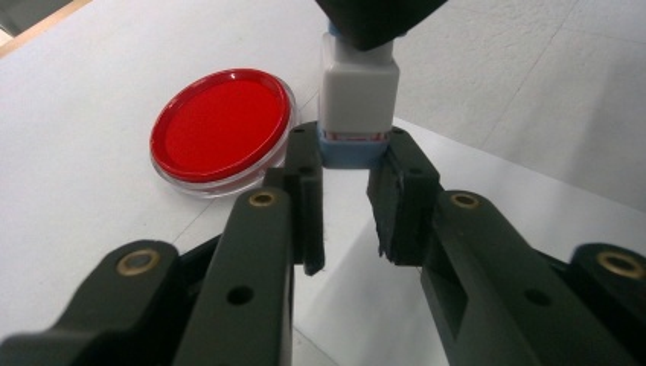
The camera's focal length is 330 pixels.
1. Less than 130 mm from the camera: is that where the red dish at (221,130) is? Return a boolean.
False
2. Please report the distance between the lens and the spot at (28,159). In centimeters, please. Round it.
Roughly 21 cm.
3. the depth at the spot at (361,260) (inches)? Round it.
Roughly 5 in.
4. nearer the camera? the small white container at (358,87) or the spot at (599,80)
The small white container at (358,87).
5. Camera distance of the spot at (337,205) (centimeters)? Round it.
Roughly 15 cm.
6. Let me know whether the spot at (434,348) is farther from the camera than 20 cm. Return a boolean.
False
